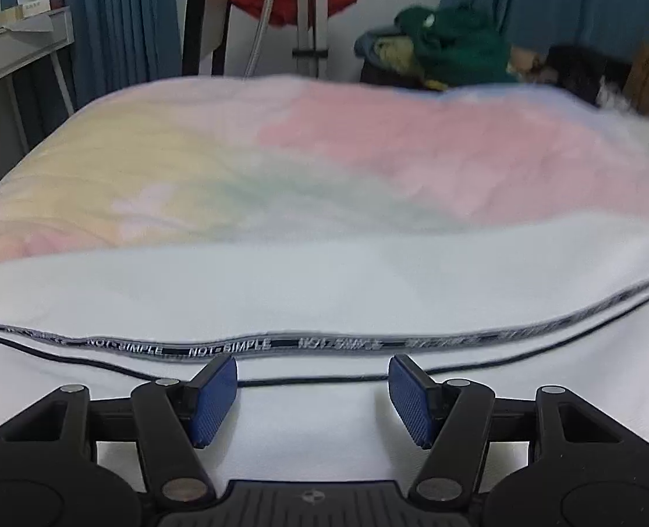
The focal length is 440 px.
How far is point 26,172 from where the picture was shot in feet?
1.310

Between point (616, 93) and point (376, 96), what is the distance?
1.491 meters

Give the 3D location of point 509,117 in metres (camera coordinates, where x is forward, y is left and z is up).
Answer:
(0.537, -0.254, 0.199)

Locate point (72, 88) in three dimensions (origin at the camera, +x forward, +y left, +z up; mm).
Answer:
(1592, 1119, 781)

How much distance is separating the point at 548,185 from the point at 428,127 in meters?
0.163

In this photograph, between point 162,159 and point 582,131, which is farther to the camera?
point 582,131

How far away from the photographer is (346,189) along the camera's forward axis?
0.398 m

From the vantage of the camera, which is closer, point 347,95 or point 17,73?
point 347,95

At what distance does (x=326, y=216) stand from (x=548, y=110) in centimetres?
42.4

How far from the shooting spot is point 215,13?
3.321 ft

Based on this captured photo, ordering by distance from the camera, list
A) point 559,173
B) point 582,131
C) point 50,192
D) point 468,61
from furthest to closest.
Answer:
point 468,61, point 582,131, point 559,173, point 50,192

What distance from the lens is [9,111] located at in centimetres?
152.8

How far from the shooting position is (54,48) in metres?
1.305

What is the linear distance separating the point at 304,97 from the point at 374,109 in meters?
0.090

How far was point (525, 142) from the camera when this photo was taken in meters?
0.497

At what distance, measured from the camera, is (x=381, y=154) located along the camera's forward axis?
45.4 centimetres

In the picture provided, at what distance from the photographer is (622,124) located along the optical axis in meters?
0.589

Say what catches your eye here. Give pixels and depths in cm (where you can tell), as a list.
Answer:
- white garment (310, 273)
- black printed trim band (229, 349)
- pastel quilt (368, 145): 46.5 cm
